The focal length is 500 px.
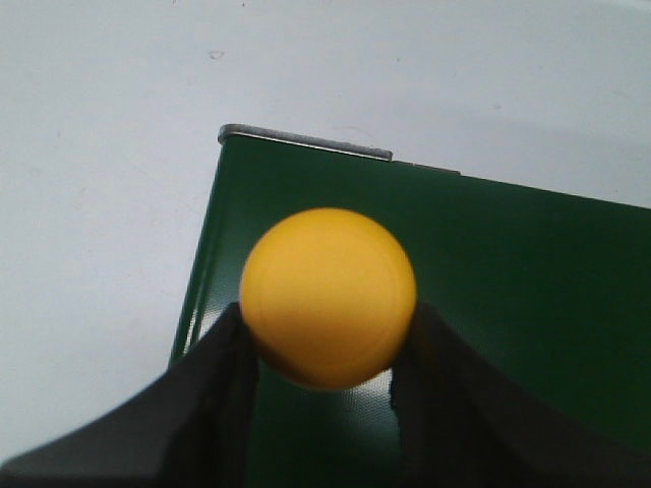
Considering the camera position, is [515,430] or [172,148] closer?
[515,430]

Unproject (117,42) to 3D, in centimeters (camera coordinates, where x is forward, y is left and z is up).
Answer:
(32.1, 13.3, 11.5)

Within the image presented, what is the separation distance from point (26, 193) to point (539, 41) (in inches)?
13.40

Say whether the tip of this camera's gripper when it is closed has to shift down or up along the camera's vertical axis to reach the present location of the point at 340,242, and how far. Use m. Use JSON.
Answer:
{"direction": "up", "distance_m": 0.029}

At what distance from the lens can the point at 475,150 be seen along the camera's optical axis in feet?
1.036

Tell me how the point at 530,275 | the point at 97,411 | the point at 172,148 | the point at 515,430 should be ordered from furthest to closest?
the point at 172,148 → the point at 97,411 → the point at 530,275 → the point at 515,430

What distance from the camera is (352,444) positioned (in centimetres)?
20.5

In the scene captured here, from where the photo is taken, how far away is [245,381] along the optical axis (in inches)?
3.81

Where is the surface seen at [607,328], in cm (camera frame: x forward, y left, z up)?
(22.7, -12.6, -4.7)

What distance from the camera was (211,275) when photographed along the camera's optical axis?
8.74 inches

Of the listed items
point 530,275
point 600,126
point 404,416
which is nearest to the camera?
point 404,416

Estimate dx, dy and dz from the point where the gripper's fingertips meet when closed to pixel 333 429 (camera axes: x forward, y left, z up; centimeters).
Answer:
(9.0, -0.3, -5.2)

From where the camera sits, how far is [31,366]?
25.7 centimetres

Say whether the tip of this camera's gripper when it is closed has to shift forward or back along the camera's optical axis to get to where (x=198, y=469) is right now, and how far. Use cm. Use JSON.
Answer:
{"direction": "back", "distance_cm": 5.4}

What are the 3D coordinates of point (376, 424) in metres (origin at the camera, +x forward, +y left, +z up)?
(0.208, -0.021, -0.083)

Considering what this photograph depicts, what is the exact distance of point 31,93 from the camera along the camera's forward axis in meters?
0.299

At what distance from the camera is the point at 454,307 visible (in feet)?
0.735

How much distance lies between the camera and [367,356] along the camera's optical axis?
10.8cm

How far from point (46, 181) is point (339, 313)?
241mm

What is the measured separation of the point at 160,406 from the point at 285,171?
17.4 centimetres

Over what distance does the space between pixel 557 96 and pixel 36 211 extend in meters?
0.330

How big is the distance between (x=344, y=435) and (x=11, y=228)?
208 millimetres

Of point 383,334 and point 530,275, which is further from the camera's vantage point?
point 530,275

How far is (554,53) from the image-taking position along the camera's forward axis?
349 millimetres

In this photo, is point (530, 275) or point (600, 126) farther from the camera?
point (600, 126)

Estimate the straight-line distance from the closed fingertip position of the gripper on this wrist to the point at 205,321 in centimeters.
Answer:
11.3

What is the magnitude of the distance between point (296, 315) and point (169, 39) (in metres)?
0.274
